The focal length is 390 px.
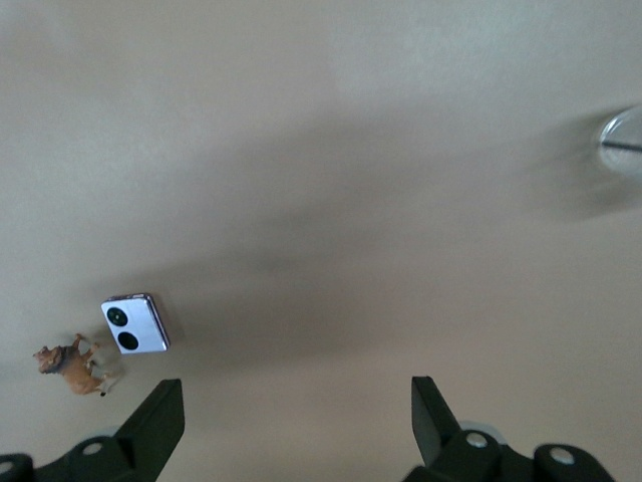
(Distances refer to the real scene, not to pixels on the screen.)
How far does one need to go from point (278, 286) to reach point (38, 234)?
0.35 metres

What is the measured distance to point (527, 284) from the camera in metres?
0.43

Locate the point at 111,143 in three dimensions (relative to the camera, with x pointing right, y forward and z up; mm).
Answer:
(-254, 463, 119)

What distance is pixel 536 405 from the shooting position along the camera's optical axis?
487 millimetres

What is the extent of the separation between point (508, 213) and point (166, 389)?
14.88 inches

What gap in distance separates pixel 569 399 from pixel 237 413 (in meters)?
0.46

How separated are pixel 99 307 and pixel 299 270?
1.031 feet

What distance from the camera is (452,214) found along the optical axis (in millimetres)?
419

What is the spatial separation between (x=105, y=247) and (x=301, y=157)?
0.993 feet

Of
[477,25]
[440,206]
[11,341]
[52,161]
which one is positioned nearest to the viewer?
[477,25]

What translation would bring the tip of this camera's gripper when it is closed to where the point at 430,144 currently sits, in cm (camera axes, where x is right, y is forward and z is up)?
(12.1, 23.4, 16.1)

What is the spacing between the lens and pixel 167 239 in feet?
1.63

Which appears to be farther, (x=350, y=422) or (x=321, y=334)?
(x=350, y=422)

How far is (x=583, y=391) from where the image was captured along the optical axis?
1.536ft

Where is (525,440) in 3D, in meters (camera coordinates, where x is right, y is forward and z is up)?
(0.267, 0.510, -0.262)

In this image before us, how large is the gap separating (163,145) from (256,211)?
0.13m

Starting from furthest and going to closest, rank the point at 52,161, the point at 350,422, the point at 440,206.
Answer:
the point at 350,422 > the point at 52,161 > the point at 440,206

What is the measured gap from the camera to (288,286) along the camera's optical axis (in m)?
0.49

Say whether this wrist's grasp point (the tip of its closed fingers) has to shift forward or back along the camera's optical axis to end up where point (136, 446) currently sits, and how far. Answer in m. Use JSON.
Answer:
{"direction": "back", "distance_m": 0.050}

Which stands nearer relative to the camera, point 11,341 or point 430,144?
point 430,144

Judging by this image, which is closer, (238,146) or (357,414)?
(238,146)

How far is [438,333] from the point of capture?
1.561ft

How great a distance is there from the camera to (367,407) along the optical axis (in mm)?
537

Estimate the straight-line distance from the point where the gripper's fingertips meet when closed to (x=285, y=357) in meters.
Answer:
0.38

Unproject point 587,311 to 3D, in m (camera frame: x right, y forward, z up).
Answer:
(0.296, 0.431, -0.078)

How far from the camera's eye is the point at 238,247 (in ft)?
1.58

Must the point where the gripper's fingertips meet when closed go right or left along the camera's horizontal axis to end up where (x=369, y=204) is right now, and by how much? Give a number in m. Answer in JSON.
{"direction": "right", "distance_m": 0.062}
